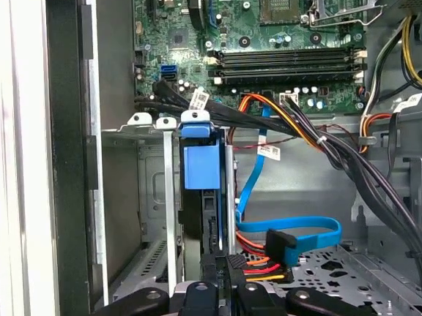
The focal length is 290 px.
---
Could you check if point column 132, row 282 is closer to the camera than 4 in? No.
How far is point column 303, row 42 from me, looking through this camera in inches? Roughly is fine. Maybe 12 in.
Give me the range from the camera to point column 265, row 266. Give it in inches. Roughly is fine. It's roughly 7 in from the lens.
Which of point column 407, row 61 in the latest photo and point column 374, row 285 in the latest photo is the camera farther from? It would be point column 407, row 61 in the latest photo.
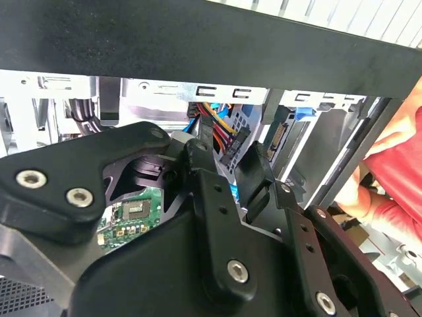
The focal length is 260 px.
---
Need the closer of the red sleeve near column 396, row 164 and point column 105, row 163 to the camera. Point column 105, row 163 is nearer the lens.
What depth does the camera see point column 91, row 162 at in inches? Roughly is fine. 3 in.
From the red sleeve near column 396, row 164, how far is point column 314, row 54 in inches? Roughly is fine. About 28 in, straight-line.
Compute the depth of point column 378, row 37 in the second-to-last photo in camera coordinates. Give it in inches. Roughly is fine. Point column 378, row 37 in the second-to-last photo sits about 12 in away.
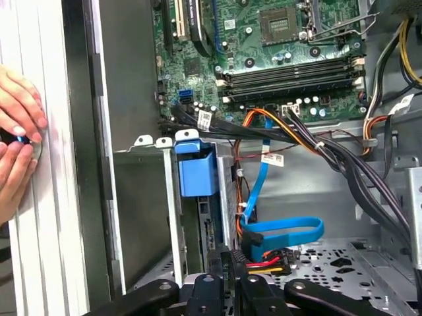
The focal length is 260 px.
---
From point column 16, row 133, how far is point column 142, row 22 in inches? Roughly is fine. Around 9 in.
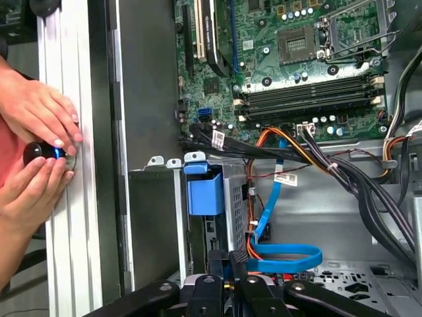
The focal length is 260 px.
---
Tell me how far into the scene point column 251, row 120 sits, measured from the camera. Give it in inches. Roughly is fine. Estimated at 13 in.
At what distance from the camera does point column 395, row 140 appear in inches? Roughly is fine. Estimated at 10 in.
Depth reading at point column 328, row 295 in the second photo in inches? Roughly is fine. Around 3 in.
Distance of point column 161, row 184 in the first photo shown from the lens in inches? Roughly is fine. 13 in.
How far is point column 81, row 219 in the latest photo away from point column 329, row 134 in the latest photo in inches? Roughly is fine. Looks like 16 in.
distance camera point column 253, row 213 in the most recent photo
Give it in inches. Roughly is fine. It's 11 in away.
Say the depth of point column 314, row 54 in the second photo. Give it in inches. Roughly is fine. Around 6 in.
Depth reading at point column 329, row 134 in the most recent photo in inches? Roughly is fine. Roughly 12 in from the viewpoint.
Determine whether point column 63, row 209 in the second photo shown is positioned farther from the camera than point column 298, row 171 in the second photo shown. No.
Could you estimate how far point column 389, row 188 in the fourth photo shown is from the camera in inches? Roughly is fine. Somewhere near 9 in.
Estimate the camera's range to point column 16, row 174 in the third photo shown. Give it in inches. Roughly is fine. Looks like 15 in.
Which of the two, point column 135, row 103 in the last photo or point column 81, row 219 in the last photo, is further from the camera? Point column 81, row 219 in the last photo is the farther one.
